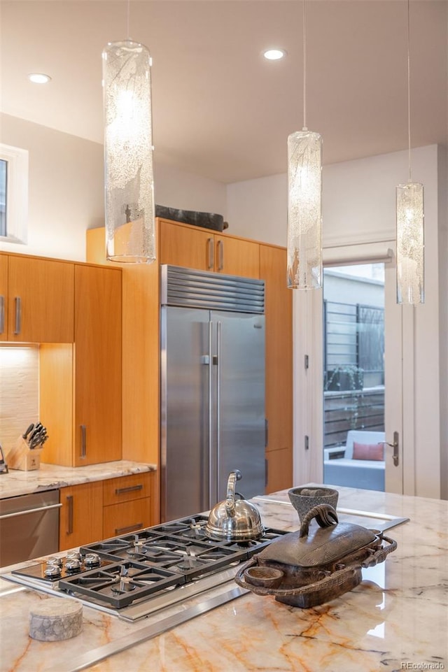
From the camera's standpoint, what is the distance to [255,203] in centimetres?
498

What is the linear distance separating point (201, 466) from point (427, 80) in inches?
94.6

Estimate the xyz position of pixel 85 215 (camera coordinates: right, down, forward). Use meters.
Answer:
(-0.87, -0.75, 4.01)

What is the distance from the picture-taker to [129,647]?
4.00 feet

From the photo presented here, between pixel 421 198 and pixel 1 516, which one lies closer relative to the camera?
pixel 421 198

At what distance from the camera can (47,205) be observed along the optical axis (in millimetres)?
3795

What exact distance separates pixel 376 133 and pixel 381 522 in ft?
8.45

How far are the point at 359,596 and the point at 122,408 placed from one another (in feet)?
7.98

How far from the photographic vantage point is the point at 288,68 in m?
3.04

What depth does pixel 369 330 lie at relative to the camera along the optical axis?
4.46 meters

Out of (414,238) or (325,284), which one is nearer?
(414,238)

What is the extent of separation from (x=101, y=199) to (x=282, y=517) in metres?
2.62

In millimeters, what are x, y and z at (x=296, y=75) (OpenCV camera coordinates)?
(353, -1270, 3127)

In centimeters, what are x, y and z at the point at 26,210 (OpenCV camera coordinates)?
(-114, -72, 369)

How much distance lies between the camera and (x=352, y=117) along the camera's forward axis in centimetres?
365

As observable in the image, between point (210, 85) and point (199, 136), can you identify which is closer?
point (210, 85)

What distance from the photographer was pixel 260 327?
4285mm

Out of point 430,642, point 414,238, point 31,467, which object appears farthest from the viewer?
point 31,467

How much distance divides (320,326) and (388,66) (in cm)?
205

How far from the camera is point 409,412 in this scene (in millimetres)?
4199

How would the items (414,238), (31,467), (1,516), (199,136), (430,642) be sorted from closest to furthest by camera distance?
(430,642)
(414,238)
(1,516)
(31,467)
(199,136)

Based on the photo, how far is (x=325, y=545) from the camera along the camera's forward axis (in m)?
1.49

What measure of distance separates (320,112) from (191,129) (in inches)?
31.3
